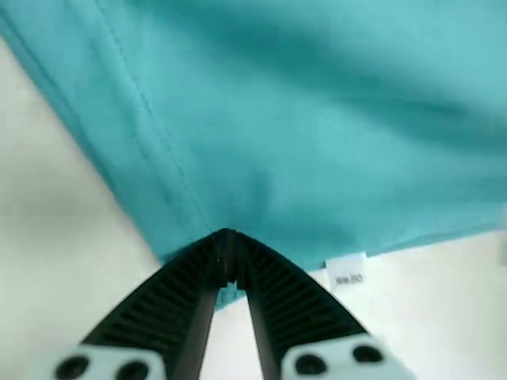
<question>What width must the gripper clear to close on the small white sewn-in label?</question>
<answer>0.014m</answer>
<question>Report the depth value at the small white sewn-in label.
A: 0.133m
B: 0.196m</question>
<answer>A</answer>
